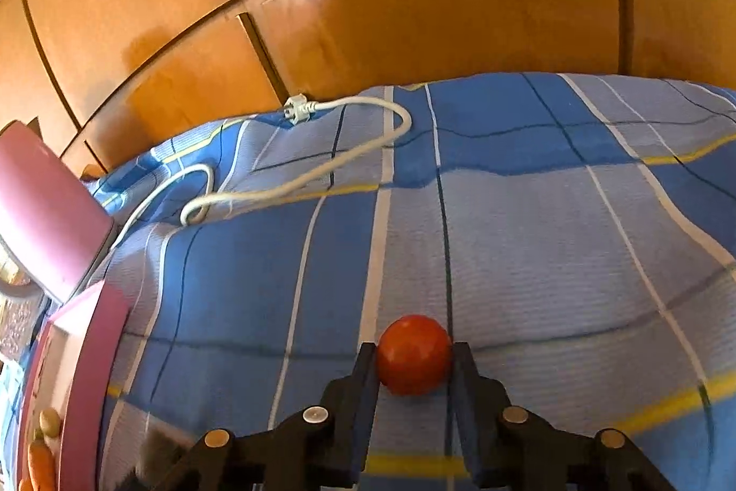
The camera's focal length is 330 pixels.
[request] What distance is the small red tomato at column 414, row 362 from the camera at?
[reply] about 10.4 centimeters
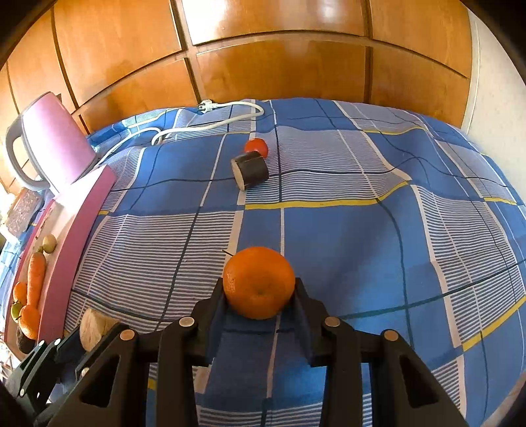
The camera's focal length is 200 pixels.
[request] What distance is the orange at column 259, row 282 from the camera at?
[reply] about 9.7 centimeters
